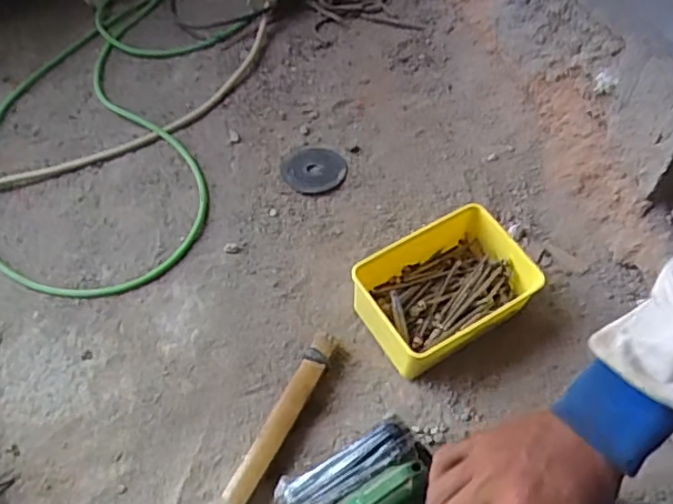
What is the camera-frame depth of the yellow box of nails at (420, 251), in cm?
60.9
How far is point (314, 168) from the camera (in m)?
0.750
